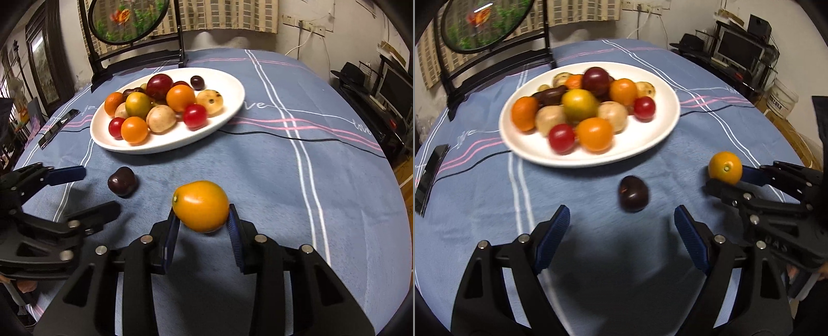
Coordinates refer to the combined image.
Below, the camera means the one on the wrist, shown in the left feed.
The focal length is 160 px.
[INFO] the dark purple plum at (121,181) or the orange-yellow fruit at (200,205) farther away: the dark purple plum
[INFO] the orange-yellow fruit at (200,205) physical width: 0.036 m
